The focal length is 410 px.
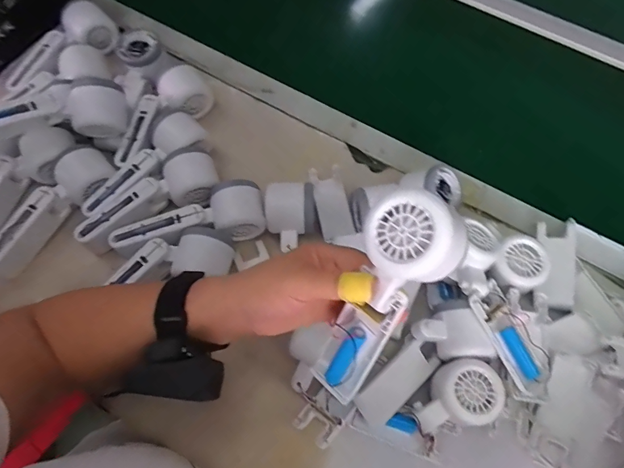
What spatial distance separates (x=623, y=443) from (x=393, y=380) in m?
0.226

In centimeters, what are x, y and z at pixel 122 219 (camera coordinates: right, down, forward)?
(-20.7, -1.6, 45.4)

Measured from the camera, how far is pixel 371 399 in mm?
390

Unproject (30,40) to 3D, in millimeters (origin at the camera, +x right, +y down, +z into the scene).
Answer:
(-368, -253, 543)

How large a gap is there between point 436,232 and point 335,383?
0.472 feet

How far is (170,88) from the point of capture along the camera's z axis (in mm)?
516

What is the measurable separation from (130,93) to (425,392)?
0.501 meters

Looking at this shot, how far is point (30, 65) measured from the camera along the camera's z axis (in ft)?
1.702

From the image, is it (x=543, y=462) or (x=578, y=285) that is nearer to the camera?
(x=543, y=462)

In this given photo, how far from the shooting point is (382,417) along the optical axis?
391 mm

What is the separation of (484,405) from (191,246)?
32.6 cm

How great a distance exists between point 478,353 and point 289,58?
3.010ft

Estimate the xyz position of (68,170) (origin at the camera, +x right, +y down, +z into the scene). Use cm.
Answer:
(-27.6, -7.2, 47.1)

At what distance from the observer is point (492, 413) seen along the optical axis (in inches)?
14.61

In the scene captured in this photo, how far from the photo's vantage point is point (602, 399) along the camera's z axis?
1.303 ft

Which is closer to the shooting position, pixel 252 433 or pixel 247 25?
pixel 252 433

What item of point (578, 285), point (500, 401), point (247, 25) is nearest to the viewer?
point (500, 401)

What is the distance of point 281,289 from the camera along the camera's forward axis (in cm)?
28.7

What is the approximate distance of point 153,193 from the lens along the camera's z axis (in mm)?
466

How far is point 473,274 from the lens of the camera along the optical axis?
401mm

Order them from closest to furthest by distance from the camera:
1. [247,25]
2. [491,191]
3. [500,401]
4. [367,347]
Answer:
[367,347] → [500,401] → [491,191] → [247,25]

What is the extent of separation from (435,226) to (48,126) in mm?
446

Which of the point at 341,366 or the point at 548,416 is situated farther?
the point at 548,416
